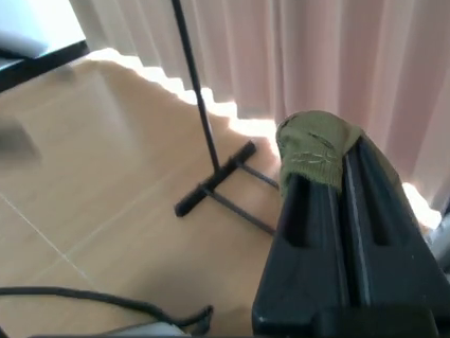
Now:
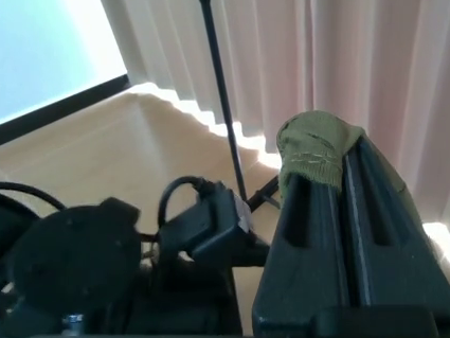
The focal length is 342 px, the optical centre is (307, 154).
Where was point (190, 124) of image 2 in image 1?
[156, 92]
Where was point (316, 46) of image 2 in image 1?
[284, 4]
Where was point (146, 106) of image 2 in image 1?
[108, 74]
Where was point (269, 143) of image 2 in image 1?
[241, 109]
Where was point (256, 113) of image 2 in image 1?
[226, 80]
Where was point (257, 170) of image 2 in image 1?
[229, 137]
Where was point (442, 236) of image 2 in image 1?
[411, 195]
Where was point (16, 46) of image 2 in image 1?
out of view
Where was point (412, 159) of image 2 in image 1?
[383, 120]
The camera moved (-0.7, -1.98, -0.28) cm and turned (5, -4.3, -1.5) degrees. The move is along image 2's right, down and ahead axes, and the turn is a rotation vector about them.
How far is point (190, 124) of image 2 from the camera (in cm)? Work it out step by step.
Match in image 1: (156, 92)
Lens distortion: small
Without the rotation = (156, 92) rotated by (-5, 4.3, 1.5) degrees = (189, 120)
Disparity in y = 120 - 124 = -4 px, too small to triangulate
Estimated depth ≈ 160.4 cm
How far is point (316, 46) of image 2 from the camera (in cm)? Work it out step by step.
Match in image 1: (284, 4)
Lens distortion: small
Without the rotation = (284, 4) rotated by (-5, 4.3, 1.5) degrees = (313, 38)
Disparity in y = 38 - 46 = -8 px, too small to triangulate
Estimated depth ≈ 90.0 cm
